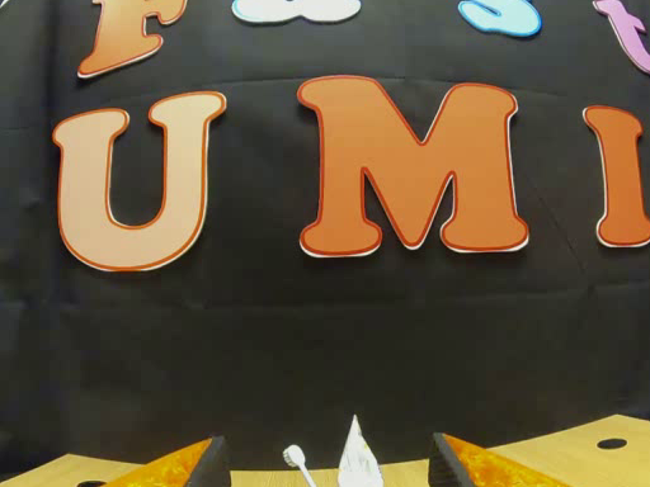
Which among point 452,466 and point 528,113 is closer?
point 452,466

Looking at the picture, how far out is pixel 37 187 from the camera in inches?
22.06

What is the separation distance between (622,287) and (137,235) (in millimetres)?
860

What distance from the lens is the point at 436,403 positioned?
580mm

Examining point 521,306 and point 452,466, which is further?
point 521,306

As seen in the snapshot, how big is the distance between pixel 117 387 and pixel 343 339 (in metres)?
0.367

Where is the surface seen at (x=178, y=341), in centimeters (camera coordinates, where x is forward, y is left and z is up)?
(55.5, 21.7, -16.2)

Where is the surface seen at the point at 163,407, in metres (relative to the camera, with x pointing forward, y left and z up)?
(0.542, 0.251, -0.283)

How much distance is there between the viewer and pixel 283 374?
0.565 m

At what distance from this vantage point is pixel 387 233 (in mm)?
601

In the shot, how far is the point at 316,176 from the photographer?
1.965 ft

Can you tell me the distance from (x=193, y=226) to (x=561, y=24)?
909 mm

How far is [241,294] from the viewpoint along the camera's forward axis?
57.0 centimetres

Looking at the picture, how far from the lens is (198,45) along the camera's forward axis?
61.3cm

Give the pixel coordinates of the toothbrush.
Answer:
[310, 485]

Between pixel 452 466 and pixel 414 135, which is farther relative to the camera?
pixel 414 135

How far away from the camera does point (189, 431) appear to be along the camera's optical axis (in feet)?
1.779

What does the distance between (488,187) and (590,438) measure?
545 millimetres
